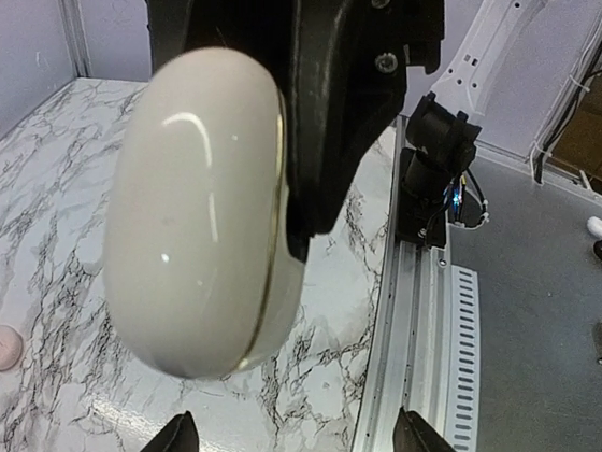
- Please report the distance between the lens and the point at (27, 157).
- Maybe 487 mm.
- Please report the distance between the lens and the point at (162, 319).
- Maybe 41 mm.
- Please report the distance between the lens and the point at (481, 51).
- Maybe 343 mm.
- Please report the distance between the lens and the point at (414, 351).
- Maybe 348 mm.
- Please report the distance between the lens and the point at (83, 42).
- Maybe 669 mm.
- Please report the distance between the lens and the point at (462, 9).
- Maybe 485 mm.
